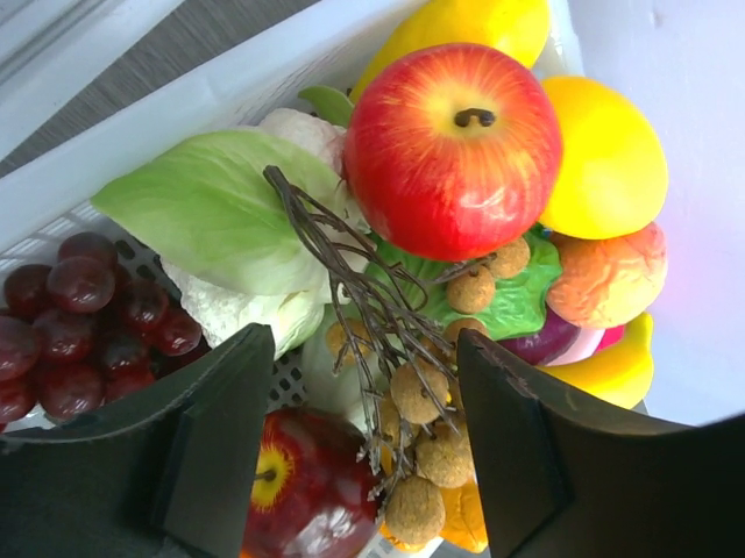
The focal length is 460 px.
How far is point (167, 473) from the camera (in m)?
0.073
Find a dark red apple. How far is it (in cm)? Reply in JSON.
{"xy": [305, 488], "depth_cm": 18.5}
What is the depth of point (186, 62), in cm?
22.0
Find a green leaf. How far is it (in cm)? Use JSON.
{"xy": [215, 209], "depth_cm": 12.9}
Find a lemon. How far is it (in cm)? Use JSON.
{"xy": [605, 157], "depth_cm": 19.1}
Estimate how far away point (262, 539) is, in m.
0.181
